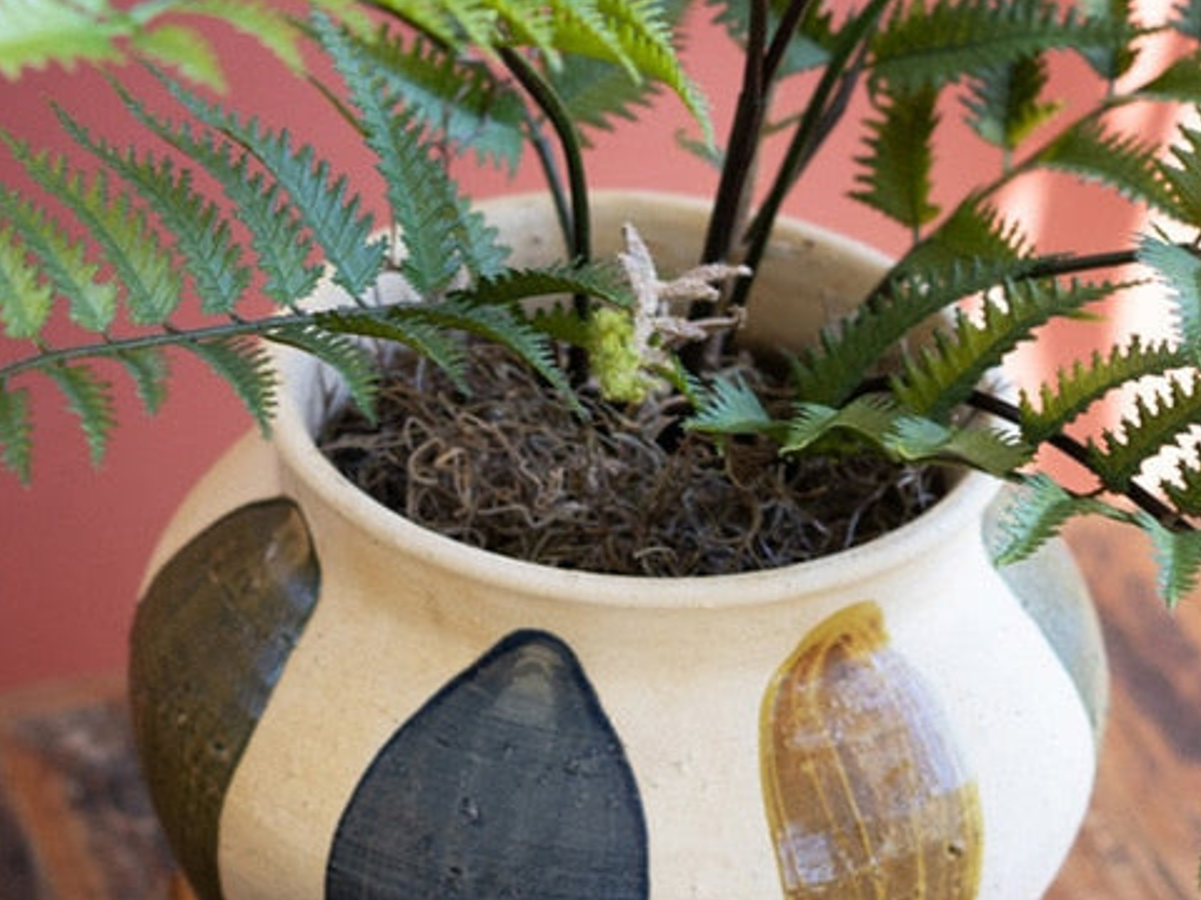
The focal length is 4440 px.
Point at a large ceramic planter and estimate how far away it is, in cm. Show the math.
Pixel: (619, 791)
Opposite edges: (133, 701), (1052, 873)
Span in the image = √((1052 − 133)² + (873 − 701)²) = 935 px
True span ≈ 24.4 cm
Distance = focal length × true span ÷ span in the image = 4440 × 24.4 ÷ 935 = 115.9 cm
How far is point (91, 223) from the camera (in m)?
1.10
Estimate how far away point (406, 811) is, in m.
1.15
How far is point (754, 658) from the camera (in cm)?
113.8
